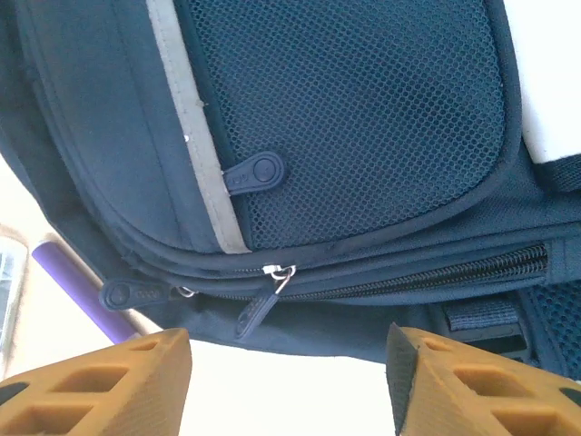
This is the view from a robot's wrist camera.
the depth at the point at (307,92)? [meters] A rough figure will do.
It's about 0.12 meters away.
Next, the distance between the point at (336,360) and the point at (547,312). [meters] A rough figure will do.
Close to 0.11 meters.
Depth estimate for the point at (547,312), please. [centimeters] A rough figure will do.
13 centimeters from the camera.
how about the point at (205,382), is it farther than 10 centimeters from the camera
Yes
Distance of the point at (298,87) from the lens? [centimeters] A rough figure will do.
12 centimeters or so.
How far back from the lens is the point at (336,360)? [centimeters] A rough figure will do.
The point at (336,360) sits about 21 centimeters away.
